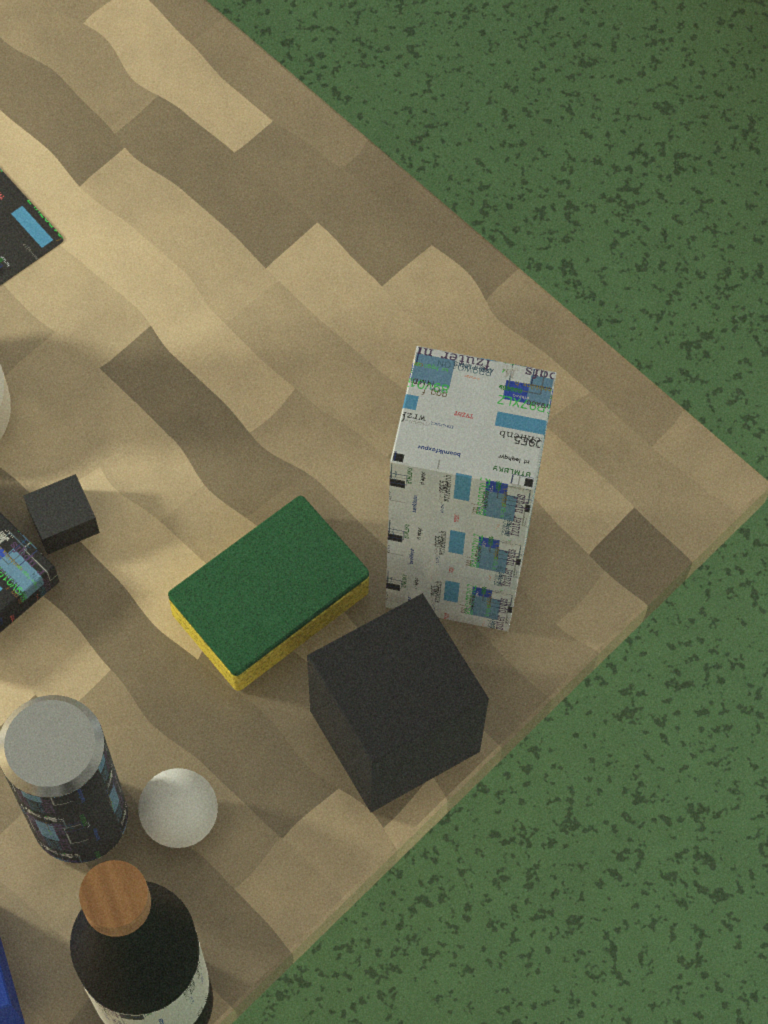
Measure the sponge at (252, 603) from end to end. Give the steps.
Physical span ≈ 10.0 cm
Edges: (198, 645), (340, 538)
Span in pixels = √((340 − 198)² + (645 − 538)²) = 178 px
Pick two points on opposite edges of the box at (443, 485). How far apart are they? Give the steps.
Physical span ≈ 7.2 cm
Edges: (390, 475), (533, 502)
Span in pixels = √((533 − 390)² + (502 − 475)²) = 146 px
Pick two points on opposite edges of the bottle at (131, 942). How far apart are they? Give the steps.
Physical span ≈ 6.0 cm
Edges: (70, 942), (198, 942)
Span in pixels = 198 − 70 = 128 px
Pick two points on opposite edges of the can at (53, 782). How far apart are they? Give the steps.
Physical span ≈ 5.2 cm
Edges: (14, 795), (113, 763)
Span in pixels = √((113 − 14)² + (795 − 763)²) = 104 px
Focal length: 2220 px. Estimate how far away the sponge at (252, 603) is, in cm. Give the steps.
Depth = focal length × physical span ÷ span in pixels = 2220 × 10.0 ÷ 178 = 124.7 cm
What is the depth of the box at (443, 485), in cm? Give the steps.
Depth = focal length × physical span ÷ span in pixels = 2220 × 7.2 ÷ 146 = 109.5 cm
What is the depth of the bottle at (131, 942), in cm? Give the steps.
Depth = focal length × physical span ÷ span in pixels = 2220 × 6.0 ÷ 128 = 104.1 cm
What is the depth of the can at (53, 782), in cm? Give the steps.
Depth = focal length × physical span ÷ span in pixels = 2220 × 5.2 ÷ 104 = 111.0 cm
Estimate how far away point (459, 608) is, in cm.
125.1
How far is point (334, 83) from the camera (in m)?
2.459
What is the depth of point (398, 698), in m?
1.153
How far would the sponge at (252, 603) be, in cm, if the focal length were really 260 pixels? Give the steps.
Depth = focal length × physical span ÷ span in pixels = 260 × 10.0 ÷ 178 = 14.6 cm
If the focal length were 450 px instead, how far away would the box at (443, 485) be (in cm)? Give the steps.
Depth = focal length × physical span ÷ span in pixels = 450 × 7.2 ÷ 146 = 22.2 cm
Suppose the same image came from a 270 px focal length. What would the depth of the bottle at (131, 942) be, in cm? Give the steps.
Depth = focal length × physical span ÷ span in pixels = 270 × 6.0 ÷ 128 = 12.7 cm
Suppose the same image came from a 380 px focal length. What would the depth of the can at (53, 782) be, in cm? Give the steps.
Depth = focal length × physical span ÷ span in pixels = 380 × 5.2 ÷ 104 = 19.0 cm
